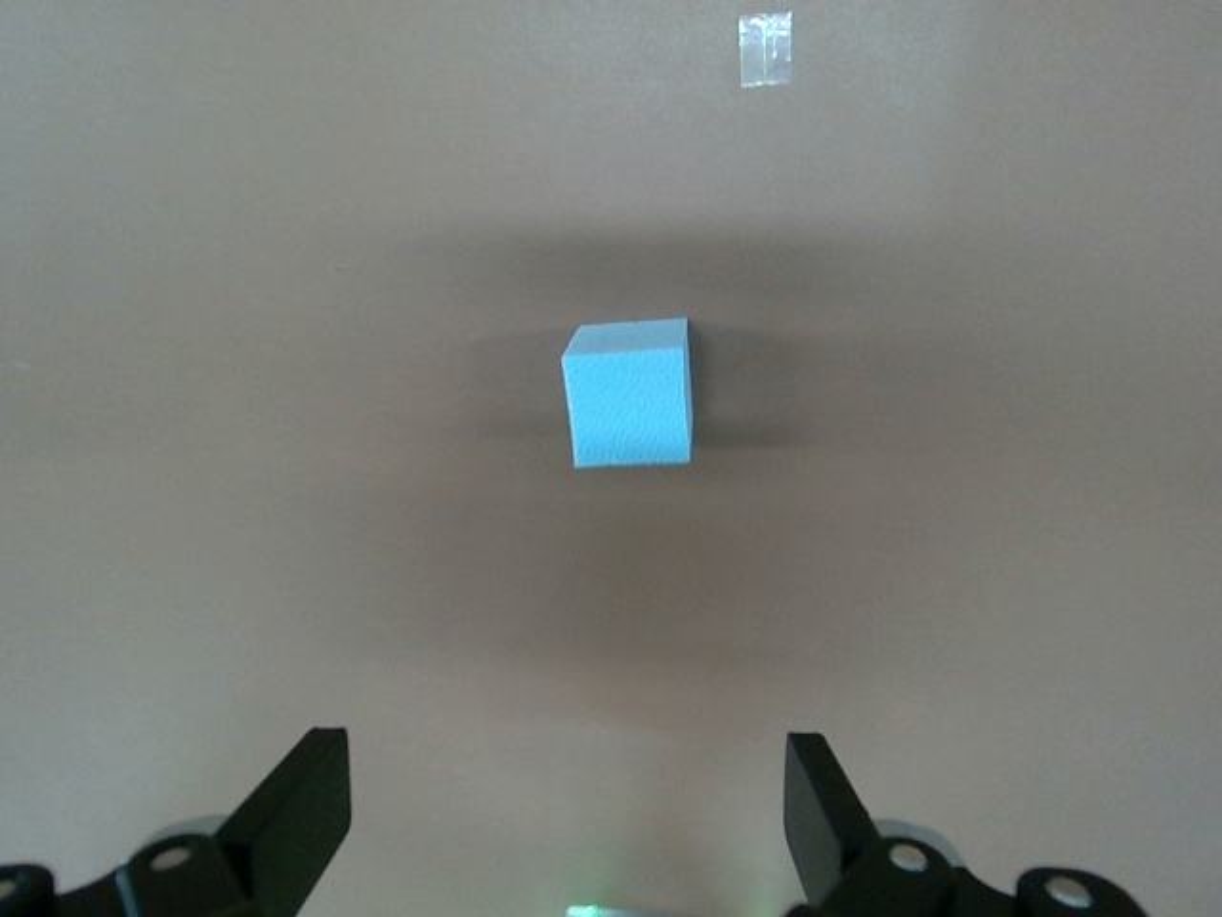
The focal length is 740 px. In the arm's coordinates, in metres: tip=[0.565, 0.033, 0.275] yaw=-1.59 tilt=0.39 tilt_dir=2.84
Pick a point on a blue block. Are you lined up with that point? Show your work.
Blue block: pixel (631, 394)
Where the gripper would land: (644, 397)
Gap right in the image ≈ -0.007 m
Gap up in the image ≈ 0.001 m
Image right, in the arm's axes = (cos(yaw), sin(yaw)) = (cos(-1.59), sin(-1.59)) = (-0.019, -1.000)
Image up, in the arm's axes = (-sin(yaw), cos(yaw)) = (1.000, -0.019)
Move = gap right × image right + gap up × image up = -0.007 × (-0.019, -1.000) + 0.001 × (1.000, -0.019) = (0.001, 0.007) m
Goal = tip + move = (0.565, 0.033) + (0.001, 0.007) = (0.566, 0.040) m
Distance to move = √(0.001² + 0.007²) = 0.007 m
Lined up (within 0.02 m)? 0.007 < 0.02, so yes
